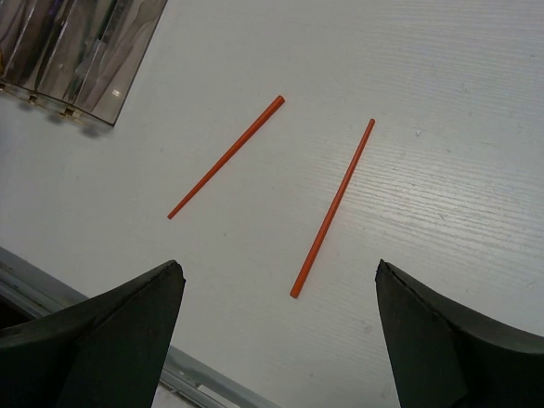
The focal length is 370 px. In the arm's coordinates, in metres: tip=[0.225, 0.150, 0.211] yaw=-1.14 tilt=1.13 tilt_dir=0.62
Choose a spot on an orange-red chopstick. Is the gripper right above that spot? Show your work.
Orange-red chopstick: pixel (278, 101)
Going straight down, the gripper lands at: (366, 290)
Offset right in the image ~ -0.085 m
Offset up in the image ~ 0.200 m
Image right, in the arm's axes = (cos(yaw), sin(yaw)) = (cos(-1.14), sin(-1.14)) = (0.418, -0.909)
Image up, in the arm's axes = (-sin(yaw), cos(yaw)) = (0.909, 0.418)
Move = offset right * image right + offset up * image up = -0.085 * (0.418, -0.909) + 0.200 * (0.909, 0.418) = (0.146, 0.161) m
Target = tip + move = (0.225, 0.150) + (0.146, 0.161) = (0.371, 0.311) m
Distance to move = sqrt(0.146**2 + 0.161**2) = 0.217 m
Lined up (within 0.02 m)? 0.217 >= 0.02, so no
